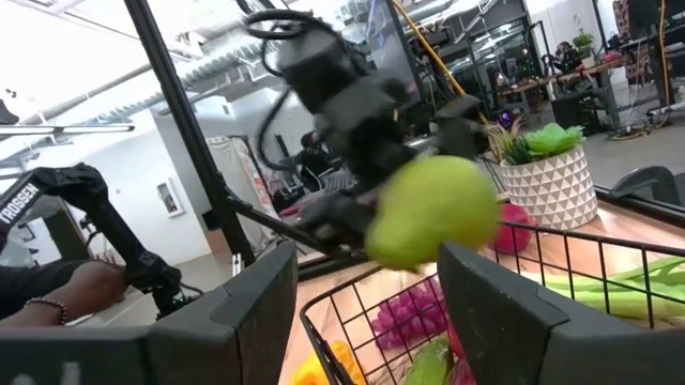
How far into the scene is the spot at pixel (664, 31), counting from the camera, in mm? 3456 millimetres
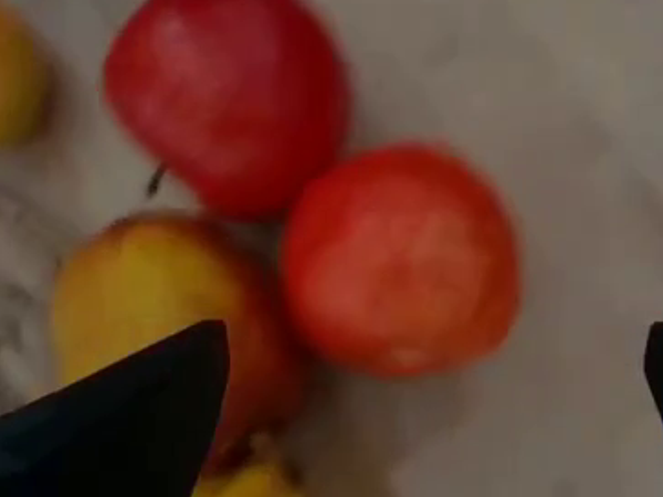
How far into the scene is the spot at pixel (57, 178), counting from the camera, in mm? 269 millimetres
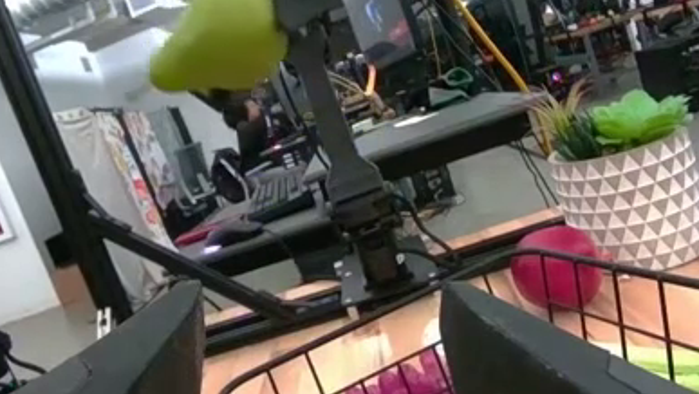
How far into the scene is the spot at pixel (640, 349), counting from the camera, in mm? 493 millimetres
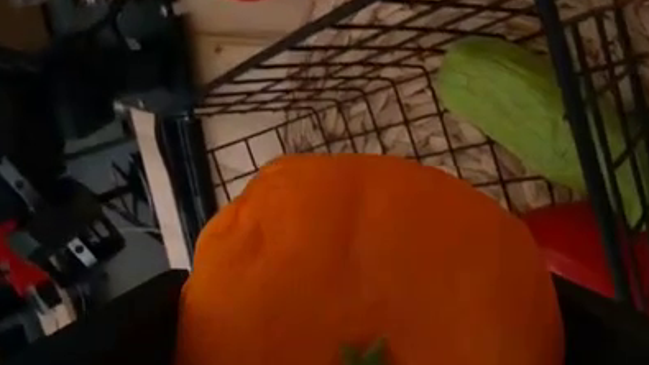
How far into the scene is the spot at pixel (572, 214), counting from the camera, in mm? 249 millimetres
